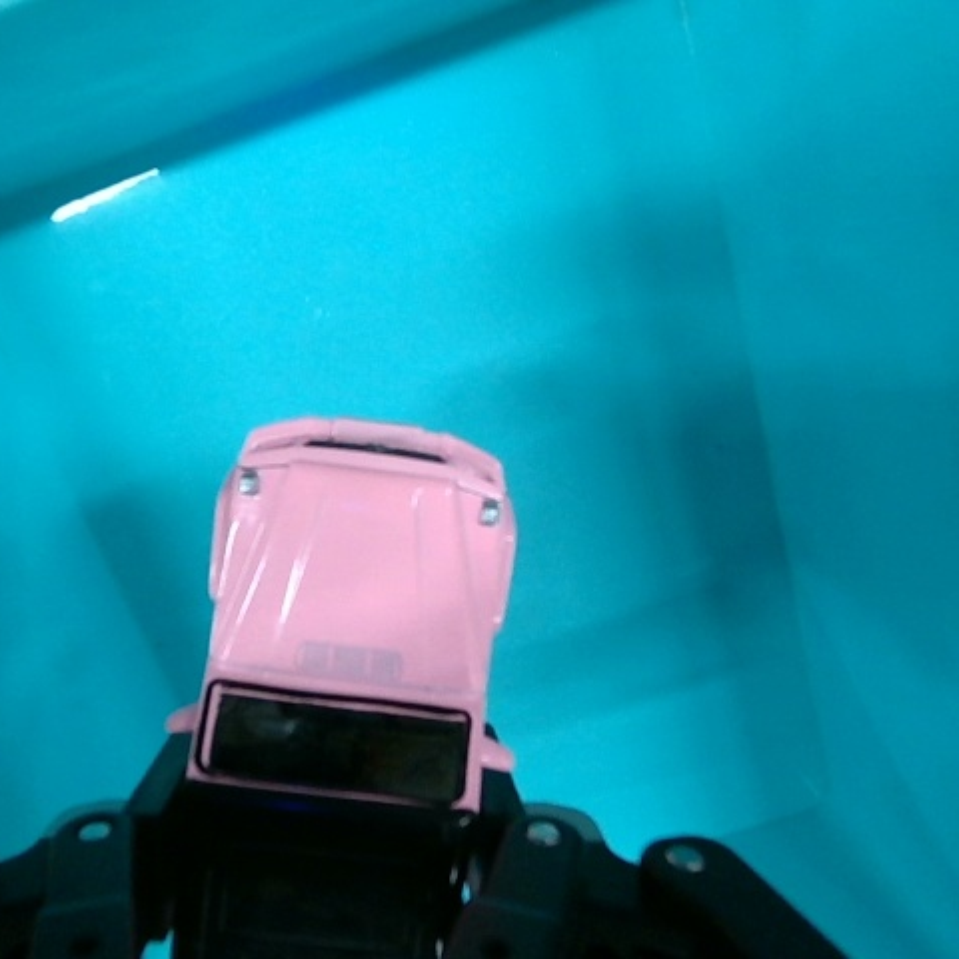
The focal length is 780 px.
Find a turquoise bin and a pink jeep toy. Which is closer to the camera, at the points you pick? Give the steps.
Turquoise bin: at (676, 250), depth: about 22.8 cm
Pink jeep toy: at (366, 534), depth: about 13.7 cm
Depths: 13.7 < 22.8
Closer: pink jeep toy
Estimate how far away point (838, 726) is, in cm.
26.5
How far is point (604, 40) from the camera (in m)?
0.210
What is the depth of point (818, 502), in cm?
22.9
